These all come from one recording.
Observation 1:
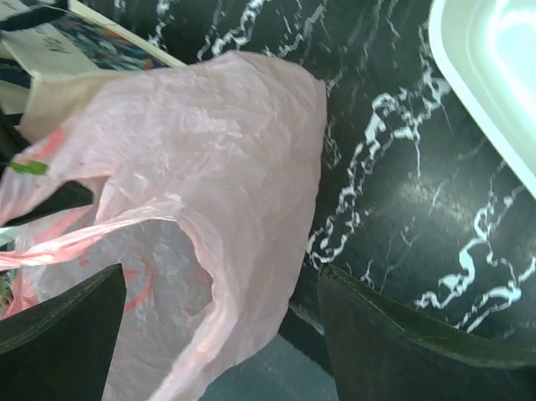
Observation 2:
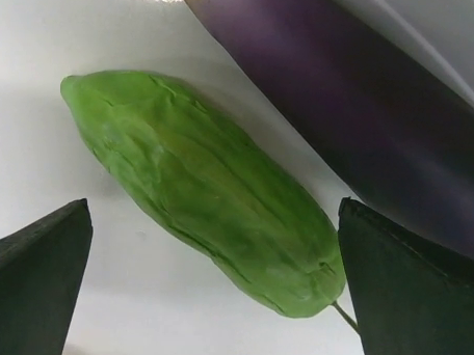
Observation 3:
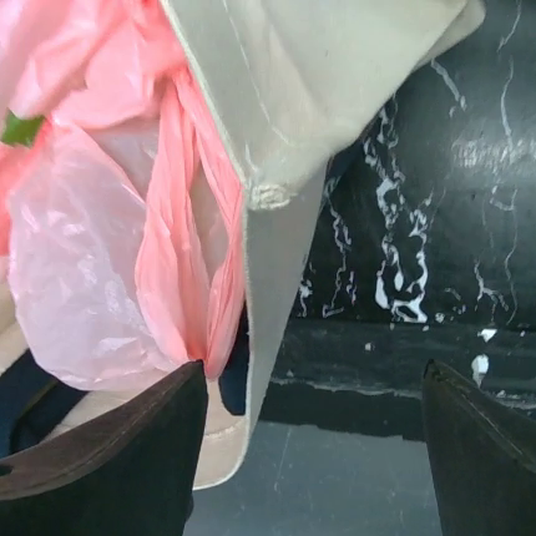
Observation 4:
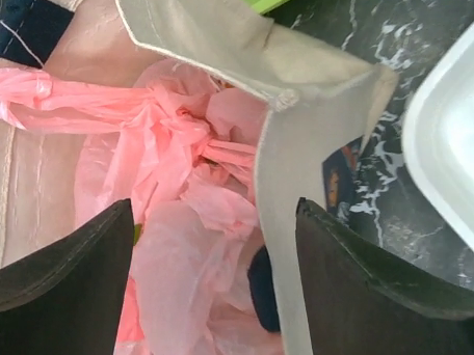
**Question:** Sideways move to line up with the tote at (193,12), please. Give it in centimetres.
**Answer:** Left 1.0 centimeters.

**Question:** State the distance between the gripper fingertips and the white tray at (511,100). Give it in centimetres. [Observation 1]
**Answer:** 33.2 centimeters.

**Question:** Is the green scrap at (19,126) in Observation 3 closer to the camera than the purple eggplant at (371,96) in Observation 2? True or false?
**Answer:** False.

